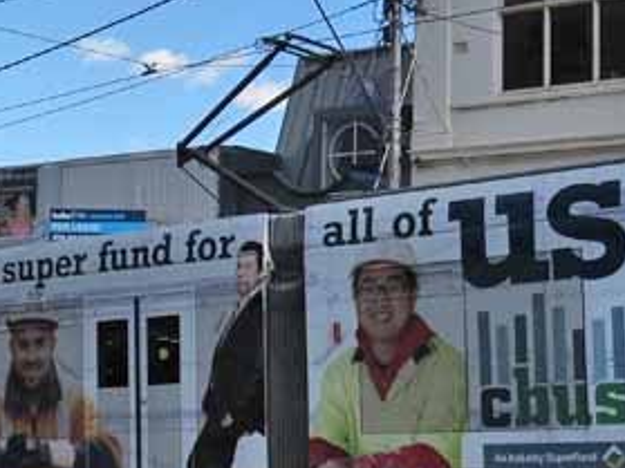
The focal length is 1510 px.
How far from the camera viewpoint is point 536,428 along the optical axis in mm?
12146

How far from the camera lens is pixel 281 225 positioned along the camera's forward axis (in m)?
14.1

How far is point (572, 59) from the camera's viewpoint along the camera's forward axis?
79.0 feet

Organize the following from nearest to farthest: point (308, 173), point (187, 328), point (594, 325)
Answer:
point (594, 325), point (187, 328), point (308, 173)

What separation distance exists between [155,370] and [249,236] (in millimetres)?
1733

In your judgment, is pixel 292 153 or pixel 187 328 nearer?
pixel 187 328

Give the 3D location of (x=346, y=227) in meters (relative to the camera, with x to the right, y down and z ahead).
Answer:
(0.30, -0.06, 13.54)

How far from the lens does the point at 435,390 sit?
12811 mm

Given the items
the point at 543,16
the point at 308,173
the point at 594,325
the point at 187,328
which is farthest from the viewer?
the point at 308,173

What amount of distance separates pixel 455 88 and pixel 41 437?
454 inches

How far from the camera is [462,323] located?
12.7 m

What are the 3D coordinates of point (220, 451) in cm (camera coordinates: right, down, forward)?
(-86, 205, 1416)

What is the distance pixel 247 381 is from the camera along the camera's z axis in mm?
14055

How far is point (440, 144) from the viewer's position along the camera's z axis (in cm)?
2502

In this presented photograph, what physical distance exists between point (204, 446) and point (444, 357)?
278 centimetres

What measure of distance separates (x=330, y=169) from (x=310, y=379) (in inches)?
691

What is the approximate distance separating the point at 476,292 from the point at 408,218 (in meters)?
0.96

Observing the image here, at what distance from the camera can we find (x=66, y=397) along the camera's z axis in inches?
608

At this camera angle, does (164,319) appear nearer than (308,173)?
Yes

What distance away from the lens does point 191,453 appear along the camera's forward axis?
14.4m

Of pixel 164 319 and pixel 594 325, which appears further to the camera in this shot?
pixel 164 319

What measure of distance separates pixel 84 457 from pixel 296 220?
3494 millimetres

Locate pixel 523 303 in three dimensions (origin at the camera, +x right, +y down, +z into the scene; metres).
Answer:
(1.72, 0.57, 12.32)
